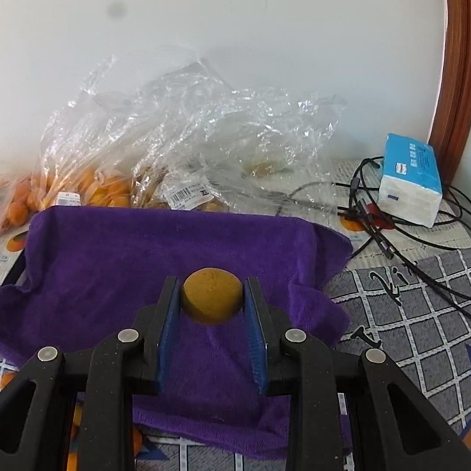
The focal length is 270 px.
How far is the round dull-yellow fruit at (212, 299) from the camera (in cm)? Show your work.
True size ~ 2.5 cm
Edge pixels: (212, 267), (212, 325)
Size in pixels = 325 - 267 = 58 px
Depth = focal length * true size / size in pixels = 270 * 2.5 / 58 = 11.6 cm
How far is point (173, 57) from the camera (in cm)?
31.5
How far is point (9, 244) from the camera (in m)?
0.34
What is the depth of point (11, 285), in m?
0.24
